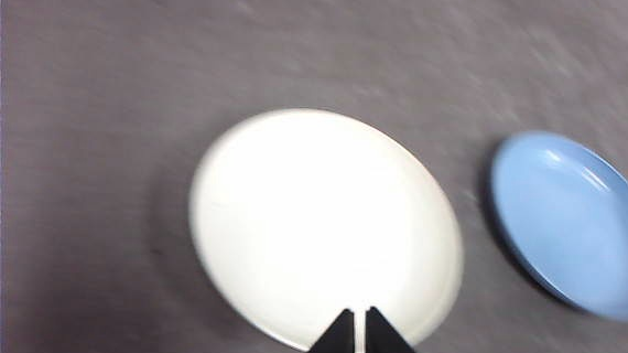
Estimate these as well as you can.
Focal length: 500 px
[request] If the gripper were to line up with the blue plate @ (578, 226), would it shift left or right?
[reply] From what I can see, right.
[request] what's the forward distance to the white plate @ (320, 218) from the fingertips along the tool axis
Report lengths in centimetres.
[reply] Something like 25.1 centimetres.
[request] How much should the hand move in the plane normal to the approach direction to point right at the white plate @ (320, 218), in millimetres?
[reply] The in-plane displacement from the gripper axis to the white plate @ (320, 218) amounts to 33 millimetres to the left and 76 millimetres down.
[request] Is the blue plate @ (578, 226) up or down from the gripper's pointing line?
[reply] To aim directly at the blue plate @ (578, 226), the end effector must shift, in its own frame, down.
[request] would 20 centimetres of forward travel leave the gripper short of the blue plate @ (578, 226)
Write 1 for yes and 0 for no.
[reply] 1
